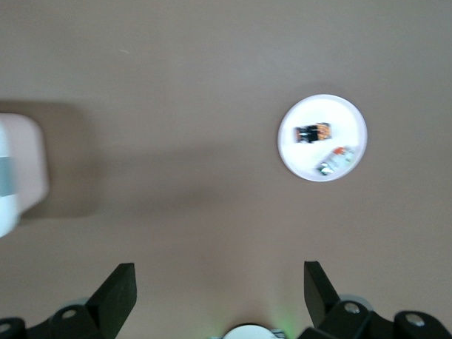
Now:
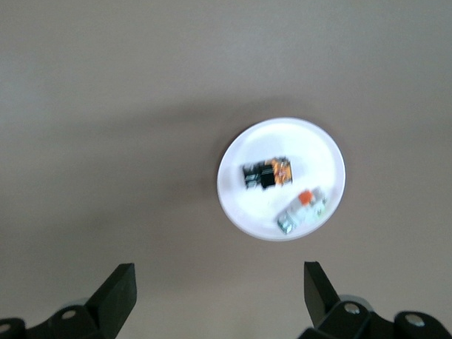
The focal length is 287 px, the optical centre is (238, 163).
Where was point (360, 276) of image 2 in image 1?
[375, 216]
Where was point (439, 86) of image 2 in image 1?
[429, 78]
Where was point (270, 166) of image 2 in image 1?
[315, 126]
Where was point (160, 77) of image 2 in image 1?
[245, 64]
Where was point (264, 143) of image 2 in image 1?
[311, 112]
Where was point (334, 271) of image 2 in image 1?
[356, 211]
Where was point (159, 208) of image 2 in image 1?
[235, 156]
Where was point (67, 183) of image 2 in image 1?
[173, 135]
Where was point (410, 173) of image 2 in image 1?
[410, 138]
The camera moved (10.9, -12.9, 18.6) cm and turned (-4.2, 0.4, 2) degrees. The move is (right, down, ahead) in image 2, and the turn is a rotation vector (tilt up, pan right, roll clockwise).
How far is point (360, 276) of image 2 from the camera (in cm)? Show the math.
Same point in image 1: (375, 216)
Lens distortion: small
Corrected for the turn = (375, 216) rotated by (4.2, -0.4, -2) degrees = (373, 190)
Shift in y = 190 - 276 = -86 px
Pixels from centre = 190 - 163 = 27 px
Depth = (focal length * move down - pixels from centre * move ahead) / shift = (287 * (-12.9) - 27 * 18.6) / (-86) = (-3702.3 - 502.2) / (-86) = -4204.5 / (-86) = 48.9 cm
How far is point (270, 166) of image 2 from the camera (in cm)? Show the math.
Same point in image 1: (315, 126)
Lens distortion: small
Corrected for the turn = (315, 126) rotated by (4.2, -0.4, -2) degrees = (312, 102)
Shift in y = 102 - 166 = -64 px
Pixels from centre = 102 - 163 = -61 px
Depth = (focal length * move down - pixels from centre * move ahead) / shift = (287 * (-12.9) - (-61) * 18.6) / (-64) = (-3702.3 - (-1134.6)) / (-64) = -2567.7 / (-64) = 40.1 cm
